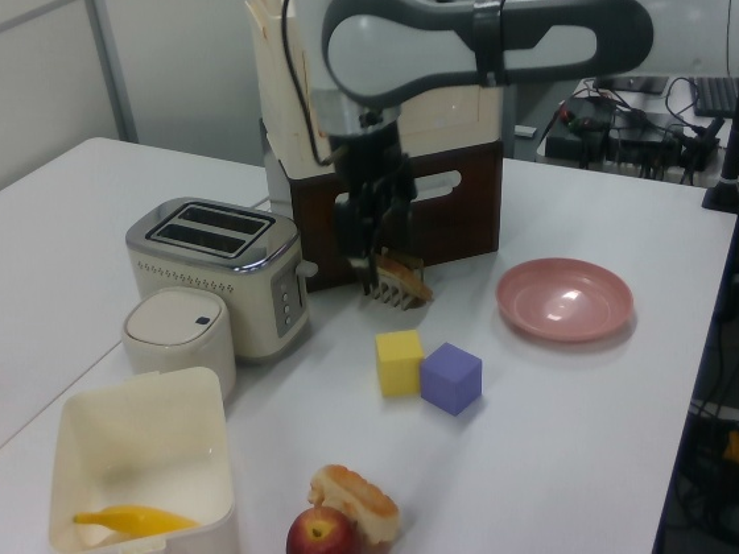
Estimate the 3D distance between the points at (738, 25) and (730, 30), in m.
0.006
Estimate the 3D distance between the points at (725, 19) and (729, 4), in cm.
1.0
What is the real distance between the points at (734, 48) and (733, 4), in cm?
3.2
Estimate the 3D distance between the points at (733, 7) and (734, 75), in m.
0.064
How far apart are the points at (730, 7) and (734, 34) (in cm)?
2.0
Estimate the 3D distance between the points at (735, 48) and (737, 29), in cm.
1.4
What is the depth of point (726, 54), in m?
0.583
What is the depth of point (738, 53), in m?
0.578
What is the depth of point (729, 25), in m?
0.568
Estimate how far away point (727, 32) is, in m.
0.571
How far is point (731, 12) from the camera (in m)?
0.563
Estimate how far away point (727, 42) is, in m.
0.575
